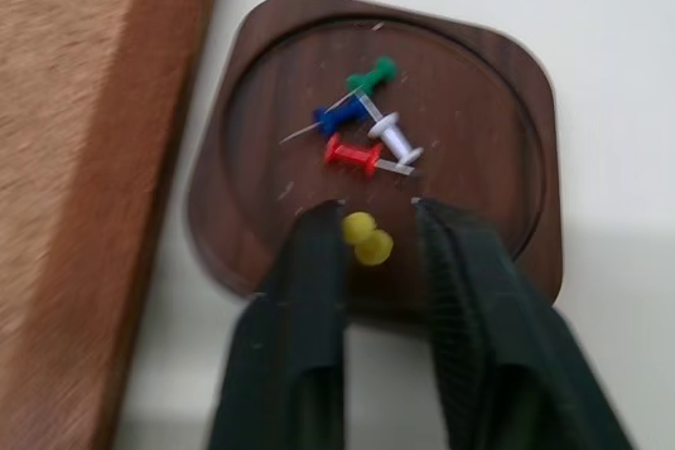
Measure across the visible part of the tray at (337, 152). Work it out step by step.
Actual span ≈ 8.8 cm
Endpoints: (205, 132), (559, 188)
Apparent span = √((559 - 205)² + (188 - 132)²) = 358 px
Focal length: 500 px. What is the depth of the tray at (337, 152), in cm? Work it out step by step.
Distance from the camera = focal length × actual span / apparent span = 500 × 8.8 / 358 = 12.3 cm
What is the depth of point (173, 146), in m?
0.12
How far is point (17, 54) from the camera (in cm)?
11.8
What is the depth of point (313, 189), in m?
0.12
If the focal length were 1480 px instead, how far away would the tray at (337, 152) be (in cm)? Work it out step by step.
Distance from the camera = focal length × actual span / apparent span = 1480 × 8.8 / 358 = 36.4 cm
